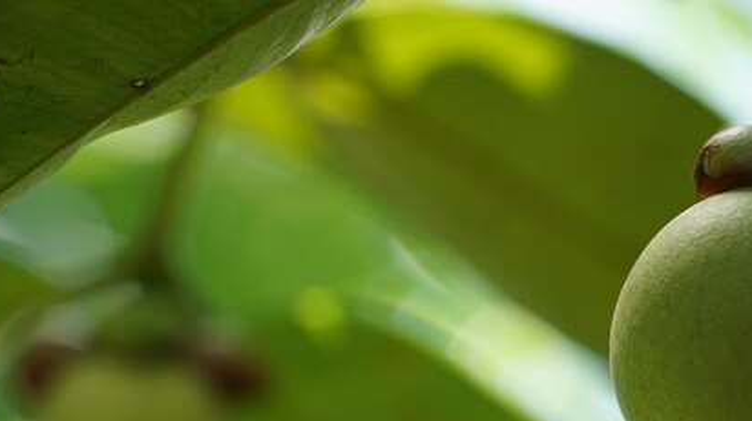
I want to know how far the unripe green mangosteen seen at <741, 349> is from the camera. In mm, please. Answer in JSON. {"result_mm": 419}
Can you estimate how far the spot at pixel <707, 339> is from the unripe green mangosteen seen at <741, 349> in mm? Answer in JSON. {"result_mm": 6}
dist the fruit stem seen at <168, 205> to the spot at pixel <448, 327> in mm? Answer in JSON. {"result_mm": 221}
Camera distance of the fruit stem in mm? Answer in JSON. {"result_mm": 773}
